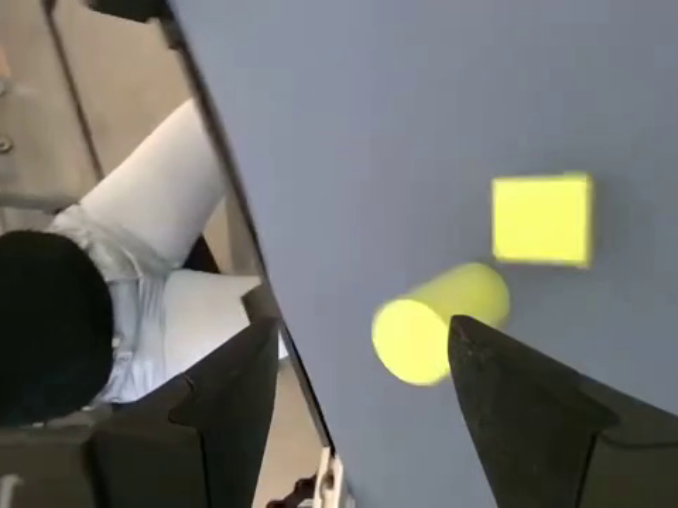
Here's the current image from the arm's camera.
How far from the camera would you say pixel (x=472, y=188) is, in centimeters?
approx. 19.0 cm
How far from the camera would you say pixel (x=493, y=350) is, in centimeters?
approx. 8.5 cm
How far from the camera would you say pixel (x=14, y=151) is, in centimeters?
approx. 253.3 cm
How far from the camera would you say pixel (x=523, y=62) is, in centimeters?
approx. 17.2 cm
